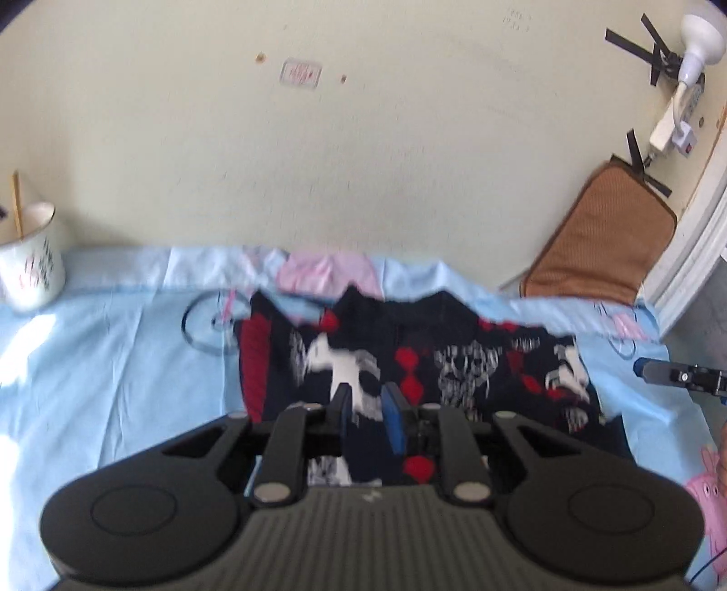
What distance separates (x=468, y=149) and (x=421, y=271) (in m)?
0.168

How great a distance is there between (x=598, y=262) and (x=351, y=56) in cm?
49.4

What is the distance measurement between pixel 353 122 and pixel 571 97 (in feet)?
0.912

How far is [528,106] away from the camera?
31.2 centimetres

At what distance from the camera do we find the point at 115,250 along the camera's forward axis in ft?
1.055

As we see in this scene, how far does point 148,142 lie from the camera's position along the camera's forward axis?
0.863ft

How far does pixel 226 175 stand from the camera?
0.314 metres

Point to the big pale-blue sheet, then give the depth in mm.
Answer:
(105, 364), 227 mm

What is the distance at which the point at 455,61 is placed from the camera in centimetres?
27.0

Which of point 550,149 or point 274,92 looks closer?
point 274,92

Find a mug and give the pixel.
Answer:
(30, 266)

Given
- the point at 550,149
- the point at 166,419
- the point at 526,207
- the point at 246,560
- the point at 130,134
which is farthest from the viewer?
the point at 526,207

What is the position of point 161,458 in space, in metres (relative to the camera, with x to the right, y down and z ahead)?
(-0.050, 0.035, 0.064)

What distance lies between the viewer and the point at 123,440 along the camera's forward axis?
0.189 metres

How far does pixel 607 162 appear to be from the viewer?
1.192ft

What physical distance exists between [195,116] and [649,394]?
66.5 cm

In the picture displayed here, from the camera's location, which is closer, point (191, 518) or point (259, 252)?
point (191, 518)

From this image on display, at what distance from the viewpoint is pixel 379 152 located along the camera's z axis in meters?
0.333

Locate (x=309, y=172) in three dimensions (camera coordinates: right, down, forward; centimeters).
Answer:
(-6.6, -14.8, 33.5)

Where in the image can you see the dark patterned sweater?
[455, 364]
